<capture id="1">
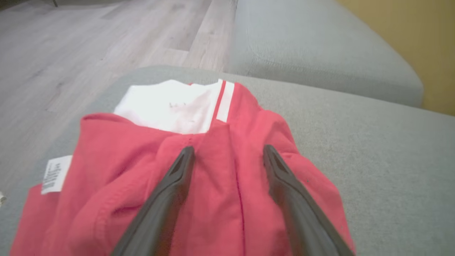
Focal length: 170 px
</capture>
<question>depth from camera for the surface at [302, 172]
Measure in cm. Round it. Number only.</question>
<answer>13</answer>
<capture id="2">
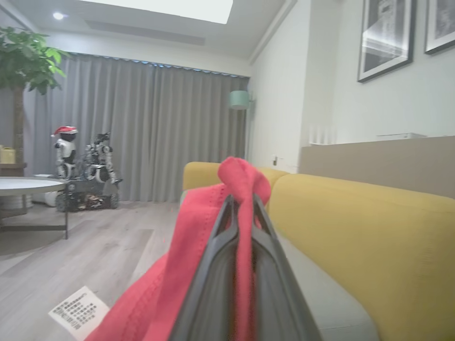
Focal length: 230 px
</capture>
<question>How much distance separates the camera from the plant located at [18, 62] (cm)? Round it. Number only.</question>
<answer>245</answer>
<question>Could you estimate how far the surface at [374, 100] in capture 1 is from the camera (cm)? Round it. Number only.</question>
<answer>32</answer>
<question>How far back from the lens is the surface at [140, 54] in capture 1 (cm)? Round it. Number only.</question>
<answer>97</answer>
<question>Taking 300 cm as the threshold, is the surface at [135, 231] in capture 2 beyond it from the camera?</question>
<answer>No.</answer>
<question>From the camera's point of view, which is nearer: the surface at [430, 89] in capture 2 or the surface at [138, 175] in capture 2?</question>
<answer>surface at [430, 89] in capture 2</answer>
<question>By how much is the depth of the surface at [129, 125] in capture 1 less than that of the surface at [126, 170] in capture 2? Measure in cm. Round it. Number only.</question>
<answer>343</answer>
